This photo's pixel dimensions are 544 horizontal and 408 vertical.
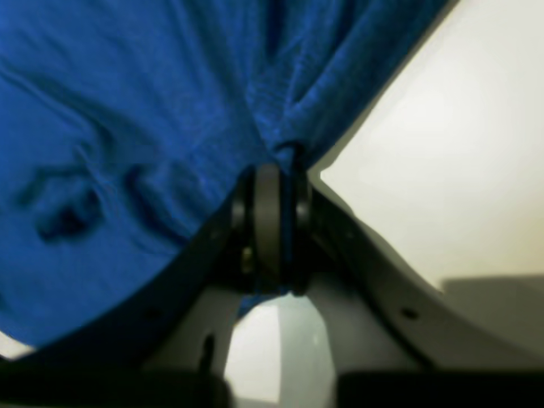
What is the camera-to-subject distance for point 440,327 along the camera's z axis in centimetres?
5.3

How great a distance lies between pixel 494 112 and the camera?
97 millimetres

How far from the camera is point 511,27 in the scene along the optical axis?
0.301ft

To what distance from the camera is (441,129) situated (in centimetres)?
10.5

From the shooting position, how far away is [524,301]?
0.097 metres

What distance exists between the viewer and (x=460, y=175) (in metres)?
0.103

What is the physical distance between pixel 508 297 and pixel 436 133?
0.203 feet

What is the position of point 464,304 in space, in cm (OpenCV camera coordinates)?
(6.9, 3.6, 10.6)

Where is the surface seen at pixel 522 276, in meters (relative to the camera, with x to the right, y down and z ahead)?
(0.084, 0.024, 0.097)

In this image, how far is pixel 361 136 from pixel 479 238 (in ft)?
0.181

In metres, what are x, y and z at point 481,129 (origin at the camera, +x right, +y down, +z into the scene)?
(0.071, -0.025, 0.099)

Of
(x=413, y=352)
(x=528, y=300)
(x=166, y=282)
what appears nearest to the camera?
(x=413, y=352)

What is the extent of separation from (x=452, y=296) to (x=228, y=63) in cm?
12.4

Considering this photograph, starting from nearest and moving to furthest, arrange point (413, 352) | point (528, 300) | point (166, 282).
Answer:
point (413, 352) < point (166, 282) < point (528, 300)

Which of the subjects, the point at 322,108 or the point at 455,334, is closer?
the point at 455,334

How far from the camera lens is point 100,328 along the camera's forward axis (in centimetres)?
5.6

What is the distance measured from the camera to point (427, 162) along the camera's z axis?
4.24 inches

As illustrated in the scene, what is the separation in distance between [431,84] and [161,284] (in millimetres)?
105

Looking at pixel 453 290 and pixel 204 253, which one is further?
pixel 453 290

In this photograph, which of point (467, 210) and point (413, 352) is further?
point (467, 210)

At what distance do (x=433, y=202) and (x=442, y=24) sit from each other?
0.061m

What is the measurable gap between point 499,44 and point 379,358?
0.340 ft

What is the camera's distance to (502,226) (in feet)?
0.322
